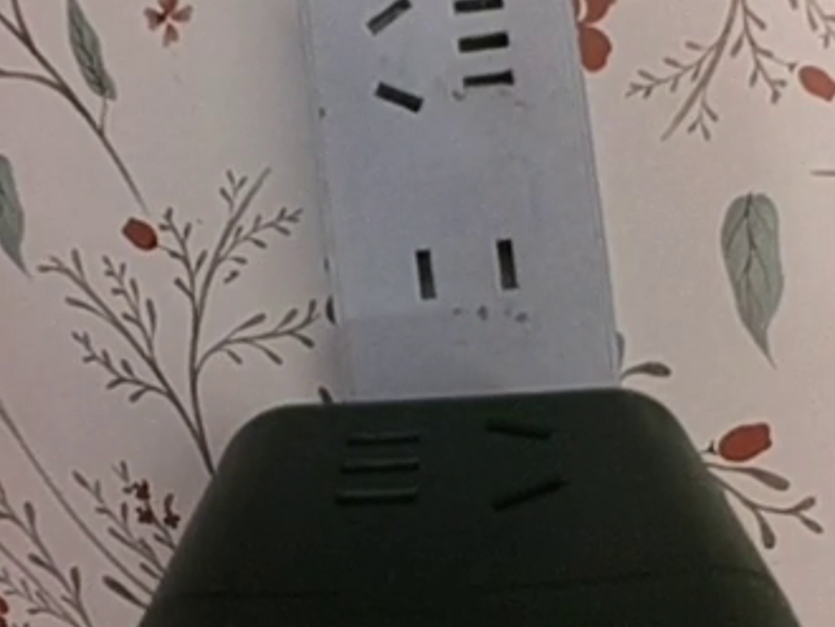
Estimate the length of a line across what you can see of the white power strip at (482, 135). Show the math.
Physical size ≈ 4.3 cm
Endpoints: (318, 154), (589, 124)
Apparent size = √((589 - 318)² + (154 - 124)²) = 273 px
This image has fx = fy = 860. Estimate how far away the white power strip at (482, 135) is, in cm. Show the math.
Distance = focal length · physical size / apparent size = 860 · 4.3 / 273 = 13.5 cm
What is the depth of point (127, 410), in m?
0.168
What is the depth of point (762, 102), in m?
0.155
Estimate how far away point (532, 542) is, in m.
0.070
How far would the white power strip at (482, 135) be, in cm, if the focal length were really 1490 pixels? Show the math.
Distance = focal length · physical size / apparent size = 1490 · 4.3 / 273 = 23.5 cm
